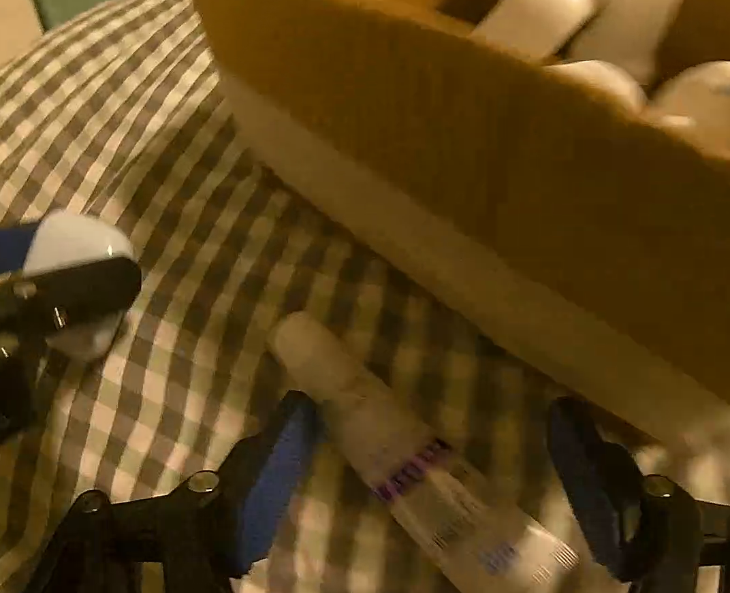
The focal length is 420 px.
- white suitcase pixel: white suitcase not visible
- white tube pixel: (425, 467)
